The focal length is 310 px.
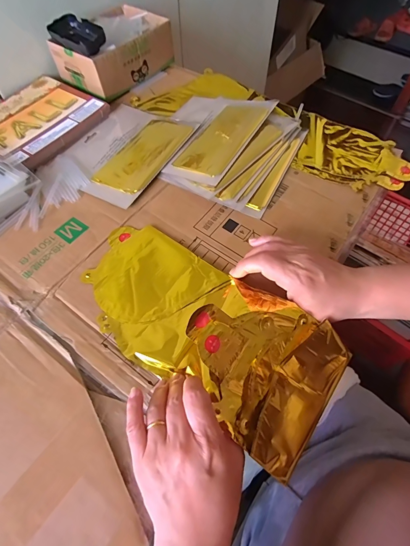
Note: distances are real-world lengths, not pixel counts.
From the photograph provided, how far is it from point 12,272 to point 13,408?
0.16 meters

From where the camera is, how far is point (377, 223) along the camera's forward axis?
870 mm

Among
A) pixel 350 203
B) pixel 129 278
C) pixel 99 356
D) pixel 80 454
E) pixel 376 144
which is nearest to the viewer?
pixel 80 454

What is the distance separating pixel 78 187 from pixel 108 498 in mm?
374

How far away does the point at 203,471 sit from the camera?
219mm

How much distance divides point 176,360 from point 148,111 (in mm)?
431

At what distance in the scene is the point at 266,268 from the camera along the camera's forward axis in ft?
0.99

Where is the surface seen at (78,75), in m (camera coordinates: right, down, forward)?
(-0.222, -0.348, 0.538)

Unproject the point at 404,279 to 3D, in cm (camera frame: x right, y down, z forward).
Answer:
(19.9, 0.7, 30.6)

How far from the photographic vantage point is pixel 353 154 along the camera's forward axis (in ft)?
1.54

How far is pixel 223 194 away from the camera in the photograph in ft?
1.33

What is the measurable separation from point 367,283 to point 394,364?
411 millimetres

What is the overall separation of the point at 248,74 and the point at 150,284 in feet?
3.75

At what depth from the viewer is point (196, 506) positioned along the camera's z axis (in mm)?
217

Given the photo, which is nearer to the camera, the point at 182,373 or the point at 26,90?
the point at 182,373

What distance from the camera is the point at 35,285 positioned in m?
0.36

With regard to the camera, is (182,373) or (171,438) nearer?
(171,438)

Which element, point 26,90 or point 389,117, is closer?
point 26,90

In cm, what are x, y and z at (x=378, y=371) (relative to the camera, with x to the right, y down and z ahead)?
(36.0, 20.5, 63.6)

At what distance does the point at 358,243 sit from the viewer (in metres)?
0.79

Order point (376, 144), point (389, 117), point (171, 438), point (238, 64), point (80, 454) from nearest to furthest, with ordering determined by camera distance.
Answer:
point (171, 438), point (80, 454), point (376, 144), point (238, 64), point (389, 117)

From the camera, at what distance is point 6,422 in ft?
0.95
